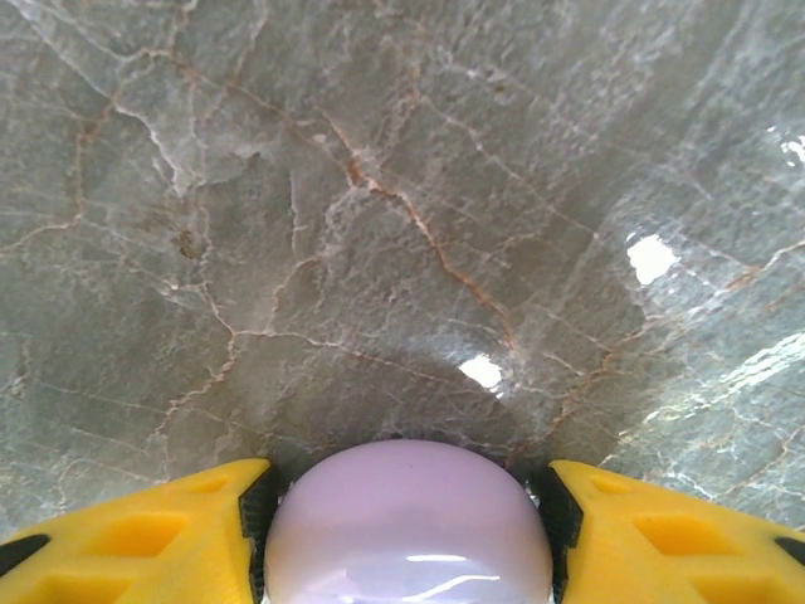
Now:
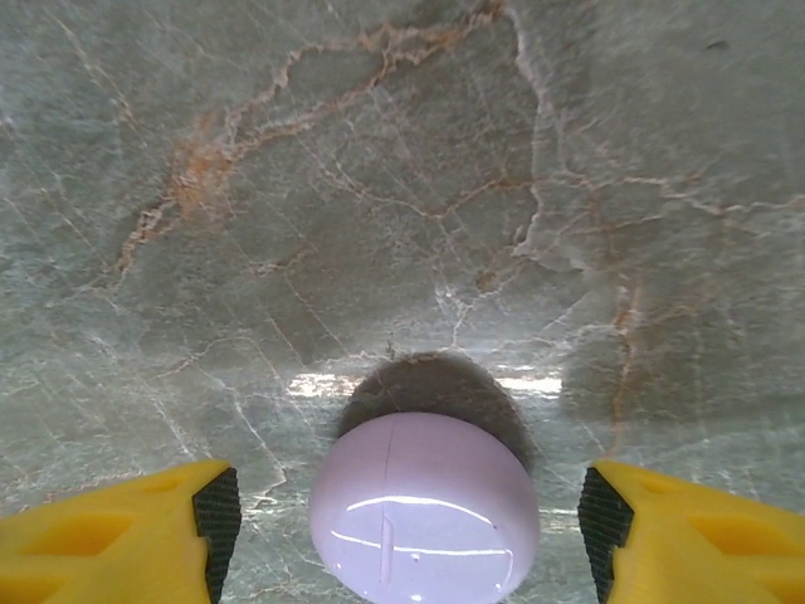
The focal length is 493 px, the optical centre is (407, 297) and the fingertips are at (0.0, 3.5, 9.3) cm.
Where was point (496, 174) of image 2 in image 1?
[72, 125]
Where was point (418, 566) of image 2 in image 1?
out of view
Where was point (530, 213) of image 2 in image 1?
[145, 137]
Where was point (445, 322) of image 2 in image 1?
[203, 316]
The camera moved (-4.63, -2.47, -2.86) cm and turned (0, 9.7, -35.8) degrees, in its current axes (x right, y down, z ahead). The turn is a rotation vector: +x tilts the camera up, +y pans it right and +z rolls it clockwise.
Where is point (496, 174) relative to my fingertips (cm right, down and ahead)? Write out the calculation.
Same point in image 1: (72, 125)
Lens distortion: small
Corrected for the turn = (72, 125) rotated by (0, -9.7, 35.8) degrees = (134, -104)
Parallax in x = 134 − 496 = -362 px
Pixels from centre = 134 − 407 = -273 px
Depth = (focal length × move right − pixels from centre × move ahead) / parallax = (493 × (-4.63) − (-273) × (-2.86)) / (-362) = (-2282.59 − 780.78) / (-362) = -3063.37 / (-362) = 8.5 cm
Right of the camera = (x − centre x) × depth / focal length = (496 − 407) × 8.5 / 493 = 1.5 cm
Down from the camera = (y − centre y) × depth / focal length = (174 − 297) × 8.5 / 493 = -2.1 cm
Offset = (right, down, depth) − fingertips = (1.5, -2.1, 8.5) − (0.0, 3.5, 9.3) = (1.5, -5.6, -0.8) cm
Would closing now pinch that exact spot? no
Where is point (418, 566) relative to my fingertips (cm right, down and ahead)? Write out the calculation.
Same point in image 1: out of view, so can't triangulate
Depth ≈ 9.4 cm
Right of the camera = (x − centre x) × depth / focal length = (418 − 407) × 9.4 / 493 = 0.2 cm
Down from the camera = (y − centre y) × depth / focal length = (566 − 297) × 9.4 / 493 = 5.1 cm
Offset = (right, down, depth) − fingertips = (0.2, 5.1, 9.4) − (0.0, 3.5, 9.3) = (0.2, 1.6, 0.1) cm
Would closing now pinch that exact spot? maybe
